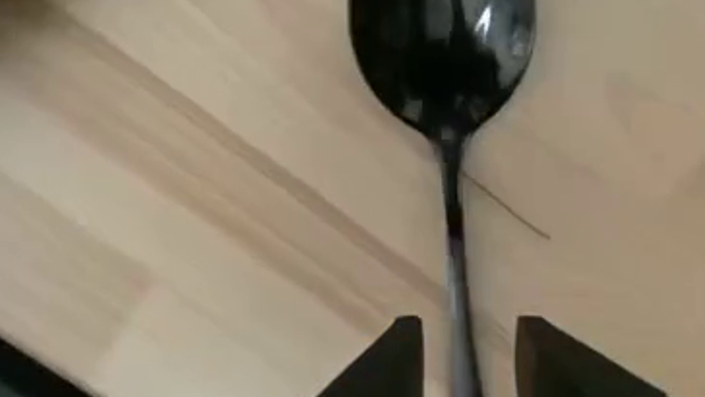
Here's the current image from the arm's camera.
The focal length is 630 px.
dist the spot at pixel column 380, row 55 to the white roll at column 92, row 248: not found
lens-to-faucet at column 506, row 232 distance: no faucet visible
